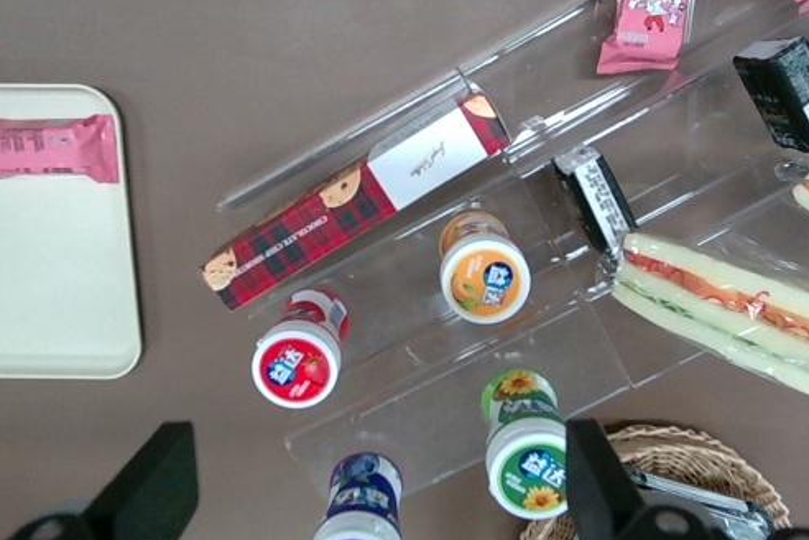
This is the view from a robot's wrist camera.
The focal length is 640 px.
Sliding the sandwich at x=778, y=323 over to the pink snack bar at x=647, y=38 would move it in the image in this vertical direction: up.
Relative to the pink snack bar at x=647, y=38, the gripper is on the left.
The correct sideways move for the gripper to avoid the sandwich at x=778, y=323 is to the left.
